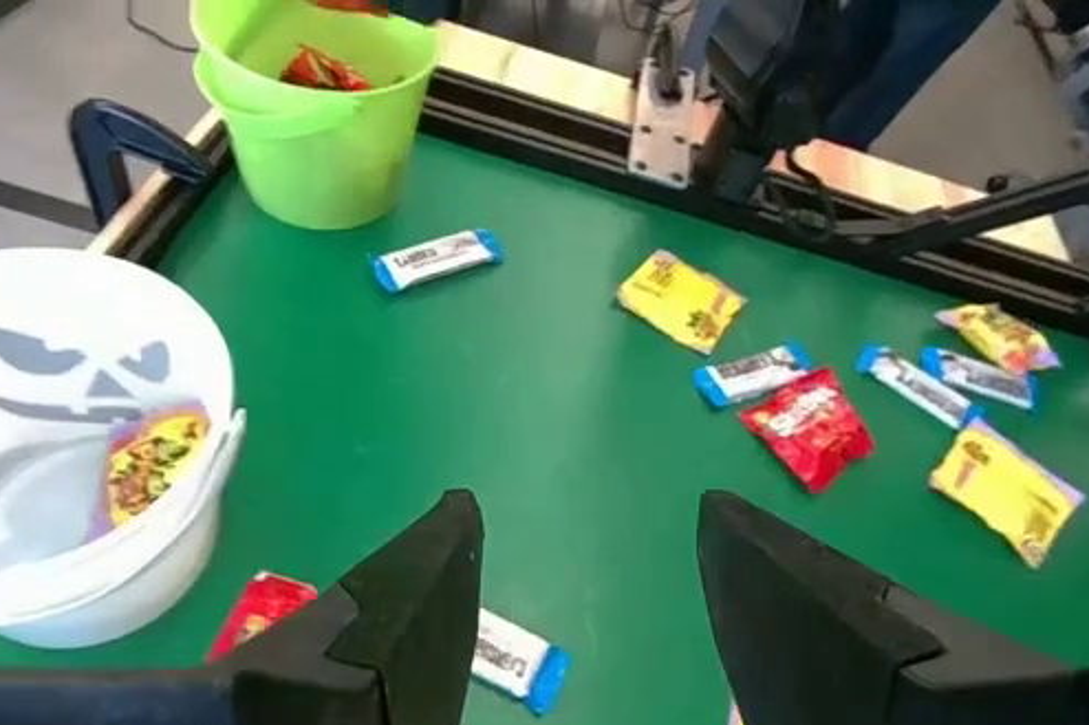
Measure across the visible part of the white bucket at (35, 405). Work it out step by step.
Physical size ≈ 16.5 cm
Endpoints: (35, 247), (35, 646)
Size in pixels = 646 − 247 = 399 px
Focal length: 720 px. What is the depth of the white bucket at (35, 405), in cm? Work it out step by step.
Depth = focal length × physical size ÷ size in pixels = 720 × 16.5 ÷ 399 = 29.8 cm
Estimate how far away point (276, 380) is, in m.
0.414
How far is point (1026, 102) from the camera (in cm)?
268.4
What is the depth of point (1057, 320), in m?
0.597
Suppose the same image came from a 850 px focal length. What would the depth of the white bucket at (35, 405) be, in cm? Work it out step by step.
Depth = focal length × physical size ÷ size in pixels = 850 × 16.5 ÷ 399 = 35.2 cm
